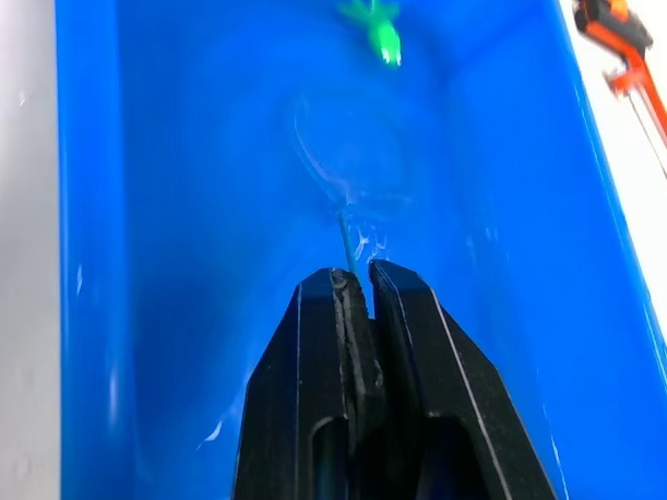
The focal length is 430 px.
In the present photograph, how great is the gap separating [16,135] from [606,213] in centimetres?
20.3

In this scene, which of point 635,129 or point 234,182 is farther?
point 635,129

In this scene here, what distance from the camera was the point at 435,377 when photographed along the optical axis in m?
0.060

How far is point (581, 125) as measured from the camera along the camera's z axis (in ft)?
0.564

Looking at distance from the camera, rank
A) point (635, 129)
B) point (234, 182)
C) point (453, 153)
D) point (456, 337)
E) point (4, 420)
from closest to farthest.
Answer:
point (456, 337)
point (4, 420)
point (234, 182)
point (453, 153)
point (635, 129)

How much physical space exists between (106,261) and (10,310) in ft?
0.178

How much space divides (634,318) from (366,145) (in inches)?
4.82

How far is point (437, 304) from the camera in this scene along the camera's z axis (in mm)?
71

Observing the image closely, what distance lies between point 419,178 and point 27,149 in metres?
0.150

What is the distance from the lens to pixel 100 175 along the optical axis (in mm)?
80

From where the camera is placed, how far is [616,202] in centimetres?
16.4

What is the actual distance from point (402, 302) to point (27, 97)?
0.128 meters

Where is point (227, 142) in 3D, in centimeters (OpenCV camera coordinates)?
(-3.8, -3.8, 15.1)

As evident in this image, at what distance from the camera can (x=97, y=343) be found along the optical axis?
0.232ft

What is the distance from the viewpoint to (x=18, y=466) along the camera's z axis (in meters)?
0.101

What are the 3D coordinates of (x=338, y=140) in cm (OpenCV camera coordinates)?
(0.2, -4.6, 17.7)

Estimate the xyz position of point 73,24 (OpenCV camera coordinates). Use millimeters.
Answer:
(-50, -44, 80)

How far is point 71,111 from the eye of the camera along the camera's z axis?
7.5 cm

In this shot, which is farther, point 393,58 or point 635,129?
point 635,129

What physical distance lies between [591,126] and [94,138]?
0.177m

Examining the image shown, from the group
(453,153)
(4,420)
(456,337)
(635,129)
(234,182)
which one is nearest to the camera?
(456,337)

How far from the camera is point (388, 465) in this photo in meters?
0.061
